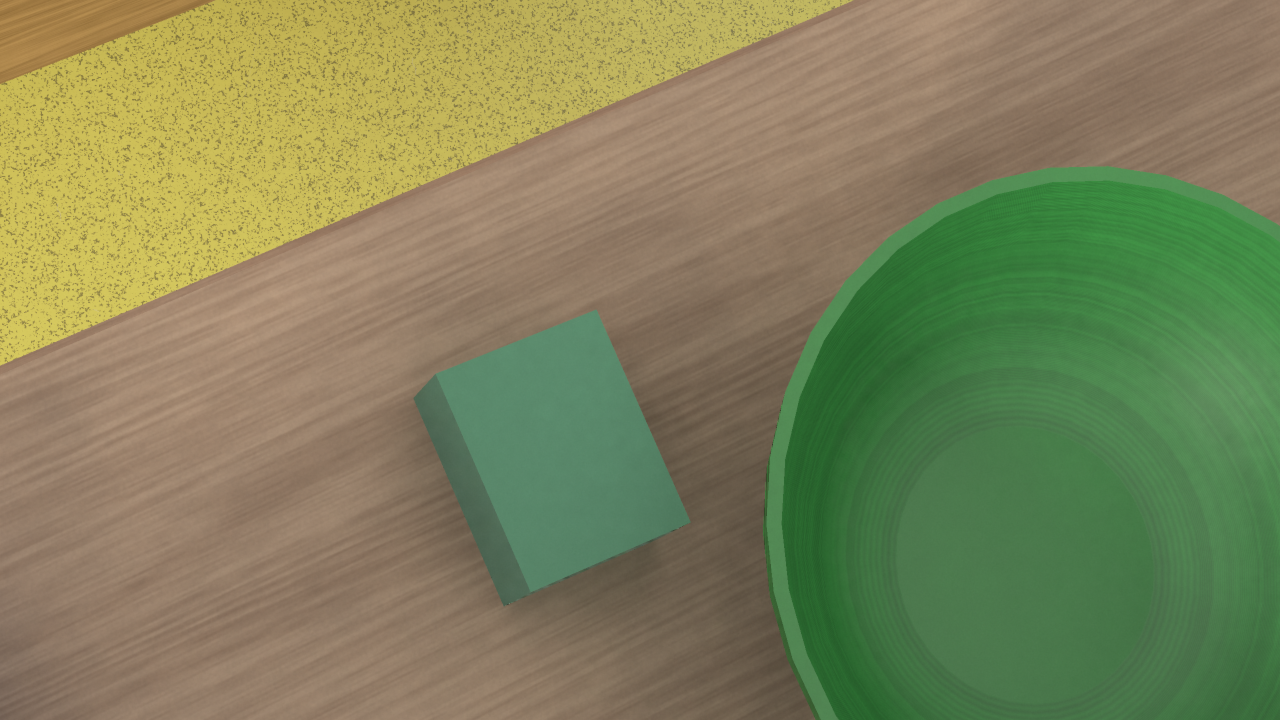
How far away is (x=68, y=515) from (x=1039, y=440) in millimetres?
205

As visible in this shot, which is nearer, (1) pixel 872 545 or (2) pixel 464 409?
(2) pixel 464 409

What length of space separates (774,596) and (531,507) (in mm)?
52

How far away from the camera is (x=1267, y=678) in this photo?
1.711 feet

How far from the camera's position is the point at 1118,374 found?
53.5 centimetres

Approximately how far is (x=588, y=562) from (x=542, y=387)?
36 millimetres

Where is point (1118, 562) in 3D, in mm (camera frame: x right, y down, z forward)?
(103, 44, 533)

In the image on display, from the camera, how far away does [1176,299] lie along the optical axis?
1.721ft

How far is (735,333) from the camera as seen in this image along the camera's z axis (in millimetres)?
525

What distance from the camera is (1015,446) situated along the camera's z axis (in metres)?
0.533

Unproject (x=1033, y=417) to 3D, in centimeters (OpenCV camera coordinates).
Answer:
(8.5, 1.2, 53.5)

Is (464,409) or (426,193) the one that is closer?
(464,409)

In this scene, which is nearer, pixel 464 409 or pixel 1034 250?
pixel 464 409

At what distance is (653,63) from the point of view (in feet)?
4.925

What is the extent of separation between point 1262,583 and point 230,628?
0.219 meters

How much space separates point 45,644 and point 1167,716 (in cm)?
23.2

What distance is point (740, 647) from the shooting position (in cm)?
51.1

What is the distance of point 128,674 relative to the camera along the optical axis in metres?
0.478

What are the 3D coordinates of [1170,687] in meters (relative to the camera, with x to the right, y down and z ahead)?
(0.113, 0.070, 0.528)

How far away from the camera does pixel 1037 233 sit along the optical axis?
0.510 meters

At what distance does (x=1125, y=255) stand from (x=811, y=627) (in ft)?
0.343
